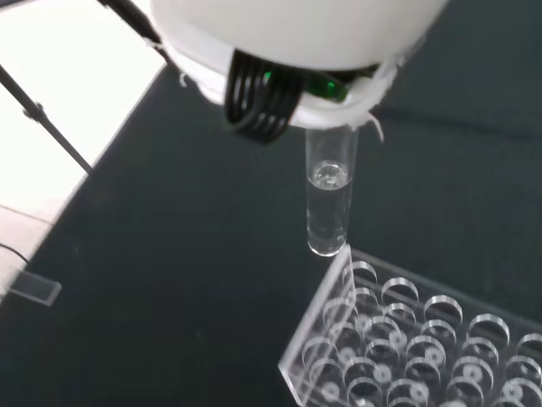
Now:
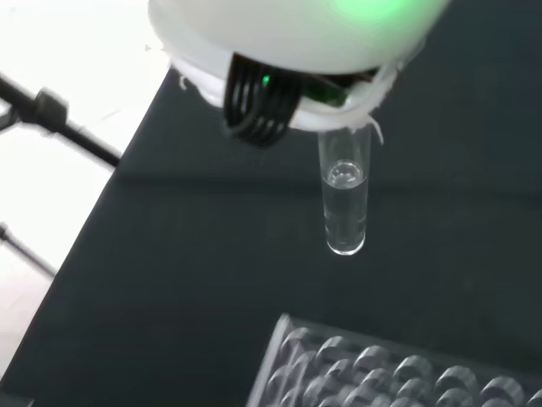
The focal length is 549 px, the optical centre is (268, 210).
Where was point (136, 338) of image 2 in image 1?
[175, 239]
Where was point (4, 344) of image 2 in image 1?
[28, 225]
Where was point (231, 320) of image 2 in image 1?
[278, 238]
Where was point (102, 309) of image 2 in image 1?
[142, 203]
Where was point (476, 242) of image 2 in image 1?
out of view
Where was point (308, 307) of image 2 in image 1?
[364, 238]
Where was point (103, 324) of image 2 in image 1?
[142, 218]
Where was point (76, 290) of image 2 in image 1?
[117, 178]
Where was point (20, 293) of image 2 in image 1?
[49, 179]
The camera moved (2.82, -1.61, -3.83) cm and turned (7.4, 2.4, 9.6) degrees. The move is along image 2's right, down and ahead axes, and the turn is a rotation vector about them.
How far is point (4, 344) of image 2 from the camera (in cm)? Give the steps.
Match in image 1: (28, 225)
Lens distortion: small
Corrected for the turn = (28, 225) rotated by (-7.4, -2.4, -9.6) degrees = (8, 341)
Shift in x = 8 - 4 = 4 px, too small to triangulate
Depth by eye: about 164.3 cm
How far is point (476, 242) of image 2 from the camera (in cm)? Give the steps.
Match in image 1: out of view, so can't triangulate
Depth by eye: about 44.1 cm
